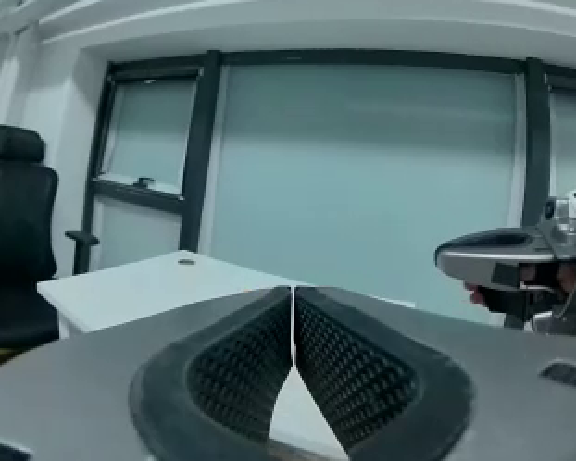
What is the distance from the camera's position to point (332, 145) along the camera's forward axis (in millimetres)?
1346

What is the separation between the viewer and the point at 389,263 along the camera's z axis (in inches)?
53.41

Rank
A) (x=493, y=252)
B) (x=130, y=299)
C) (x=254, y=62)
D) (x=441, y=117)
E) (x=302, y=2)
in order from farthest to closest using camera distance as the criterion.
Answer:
(x=254, y=62)
(x=441, y=117)
(x=302, y=2)
(x=130, y=299)
(x=493, y=252)

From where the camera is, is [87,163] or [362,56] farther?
[87,163]

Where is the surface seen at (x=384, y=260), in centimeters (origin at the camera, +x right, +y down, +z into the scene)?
(46.5, 15.6, 136.1)

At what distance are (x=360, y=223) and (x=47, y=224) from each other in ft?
5.346

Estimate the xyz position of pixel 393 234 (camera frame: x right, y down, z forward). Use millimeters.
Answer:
(507, 31, 1329)

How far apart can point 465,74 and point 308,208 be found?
105.7cm

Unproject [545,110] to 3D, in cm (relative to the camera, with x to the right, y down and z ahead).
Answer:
(122.1, -47.9, 94.5)

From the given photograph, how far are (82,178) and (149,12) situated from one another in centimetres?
125.3

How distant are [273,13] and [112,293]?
4.053ft

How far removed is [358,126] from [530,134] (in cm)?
84.1

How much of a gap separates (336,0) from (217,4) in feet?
2.005

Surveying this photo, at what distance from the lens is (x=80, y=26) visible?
1.384 metres

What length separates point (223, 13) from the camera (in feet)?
3.447

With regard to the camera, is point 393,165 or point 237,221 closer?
point 393,165

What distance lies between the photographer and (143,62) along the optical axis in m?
1.553

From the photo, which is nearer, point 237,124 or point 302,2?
point 302,2

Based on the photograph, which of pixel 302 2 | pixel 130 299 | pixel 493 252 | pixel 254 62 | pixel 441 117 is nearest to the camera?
pixel 493 252

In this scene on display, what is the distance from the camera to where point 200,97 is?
4.677 ft

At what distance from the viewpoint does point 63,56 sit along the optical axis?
144.6cm

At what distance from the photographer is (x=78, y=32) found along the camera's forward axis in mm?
1384

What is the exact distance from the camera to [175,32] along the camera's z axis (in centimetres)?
114.7
